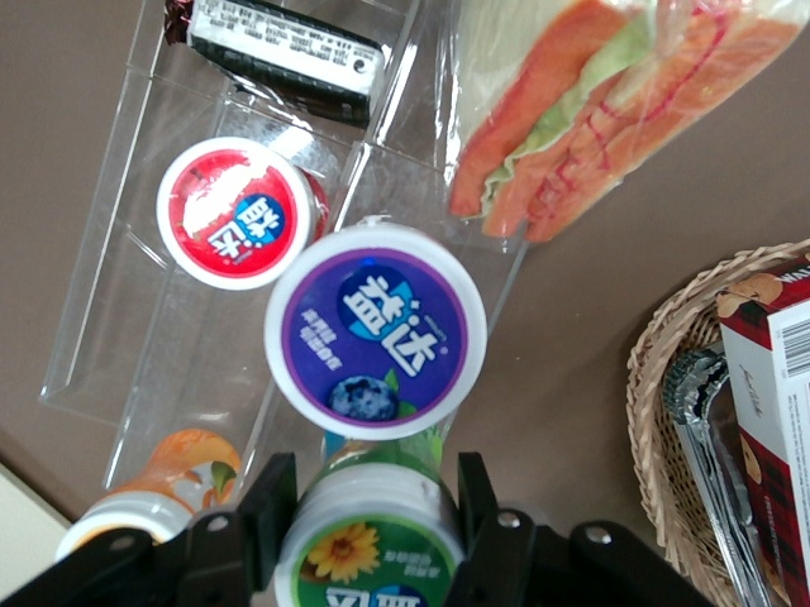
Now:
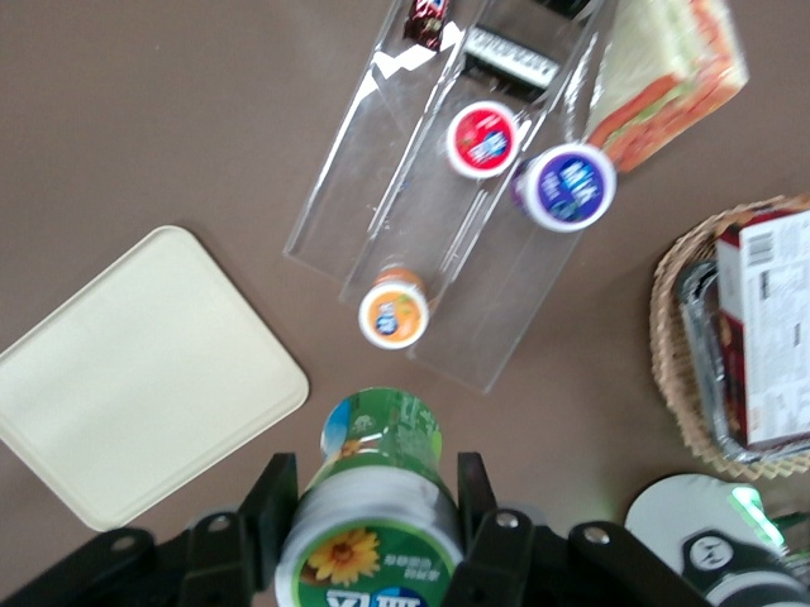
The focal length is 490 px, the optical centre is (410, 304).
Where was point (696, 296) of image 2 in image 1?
[698, 413]
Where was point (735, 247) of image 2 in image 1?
[761, 343]
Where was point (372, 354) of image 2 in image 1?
hidden
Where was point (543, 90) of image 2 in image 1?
[363, 102]
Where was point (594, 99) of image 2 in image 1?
[452, 112]
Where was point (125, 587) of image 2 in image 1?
on the gripper
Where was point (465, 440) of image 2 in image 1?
out of view
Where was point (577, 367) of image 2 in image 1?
[531, 508]
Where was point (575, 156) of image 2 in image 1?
[369, 259]
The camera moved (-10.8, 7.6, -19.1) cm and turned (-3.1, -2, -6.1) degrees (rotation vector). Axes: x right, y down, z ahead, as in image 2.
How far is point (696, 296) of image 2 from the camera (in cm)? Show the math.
Same point in image 1: (698, 413)
Lens distortion: small
Corrected for the turn = (698, 413) rotated by (3.1, 2, 6.1) degrees = (706, 419)
Shift in y = 419 − 296 = 123 px
Pixels from centre = 419 − 304 = 115 px
Depth = (focal length × move down − pixels from centre × move ahead) / shift = (490 × 7.6 − 115 × (-19.1)) / 123 = (3724 − (-2196.5)) / 123 = 5920.5 / 123 = 48.1 cm
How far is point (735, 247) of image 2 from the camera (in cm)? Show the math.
Same point in image 1: (761, 343)
Lens distortion: small
Corrected for the turn = (761, 343) rotated by (3.1, 2, 6.1) degrees = (781, 356)
Shift in y = 356 − 247 = 109 px
Pixels from centre = 356 − 304 = 52 px
Depth = (focal length × move down − pixels from centre × move ahead) / shift = (490 × 7.6 − 52 × (-19.1)) / 109 = (3724 − (-993.2)) / 109 = 4717.2 / 109 = 43.3 cm
